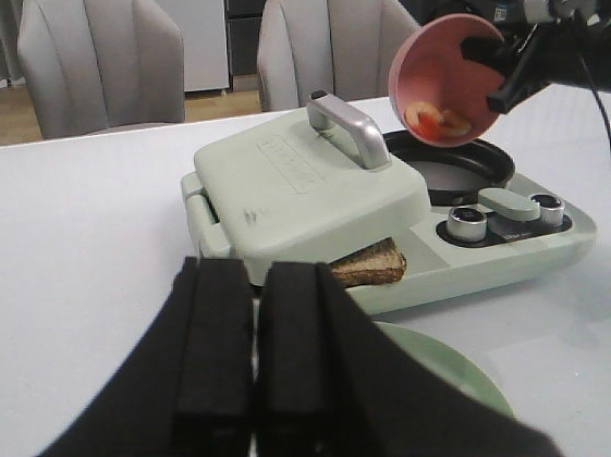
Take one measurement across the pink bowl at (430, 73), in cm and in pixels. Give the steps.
True size ≈ 13.1 cm
Opposite edges: (446, 16), (446, 146)
Size in pixels = 146 - 16 = 130 px
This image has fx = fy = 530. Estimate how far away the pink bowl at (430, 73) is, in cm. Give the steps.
Depth = focal length * true size / size in pixels = 530 * 13.1 / 130 = 53.4 cm
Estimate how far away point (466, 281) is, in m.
0.46
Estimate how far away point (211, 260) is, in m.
0.11
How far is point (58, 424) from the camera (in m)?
0.39
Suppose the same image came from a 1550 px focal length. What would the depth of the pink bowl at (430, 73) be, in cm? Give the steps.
Depth = focal length * true size / size in pixels = 1550 * 13.1 / 130 = 156.2 cm
